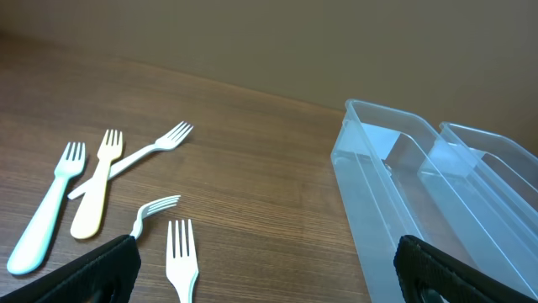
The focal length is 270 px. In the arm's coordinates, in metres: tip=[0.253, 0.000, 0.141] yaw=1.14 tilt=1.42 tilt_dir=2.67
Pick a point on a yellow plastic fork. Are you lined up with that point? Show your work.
Yellow plastic fork: pixel (95, 194)
Going straight down, the gripper lands: below the image
Error right in the image ≈ -0.145 m
Error up in the image ≈ 0.143 m
Image right, in the arm's axes = (cos(yaw), sin(yaw)) = (cos(1.14), sin(1.14)) = (0.418, 0.909)
Image up, in the arm's axes = (-sin(yaw), cos(yaw)) = (-0.909, 0.418)
Move = error right × image right + error up × image up = -0.145 × (0.418, 0.909) + 0.143 × (-0.909, 0.418) = (-0.191, -0.072) m
New position = tip + move = (0.253, 0.000) + (-0.191, -0.072) = (0.062, -0.072) m
Distance to move = √((-0.191)² + (-0.072)²) = 0.204 m
Lined up (within 0.02 m)? 0.204 ≥ 0.02, so no
